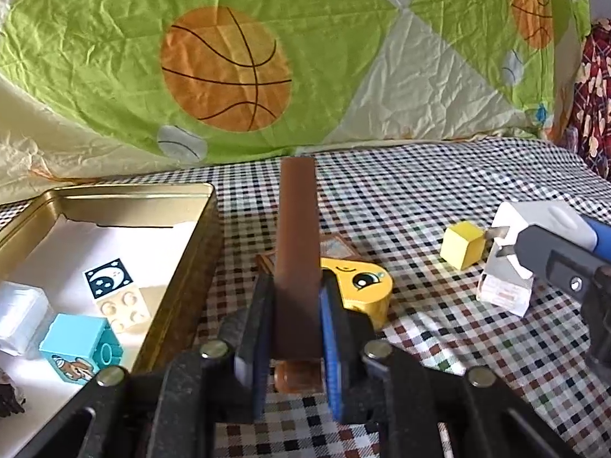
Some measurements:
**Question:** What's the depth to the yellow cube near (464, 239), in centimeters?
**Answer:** 24.0

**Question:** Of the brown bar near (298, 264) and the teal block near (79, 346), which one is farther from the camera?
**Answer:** teal block

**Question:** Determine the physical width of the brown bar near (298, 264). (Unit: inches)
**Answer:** 0.6

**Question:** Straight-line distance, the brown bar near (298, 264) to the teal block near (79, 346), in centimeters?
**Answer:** 13.2

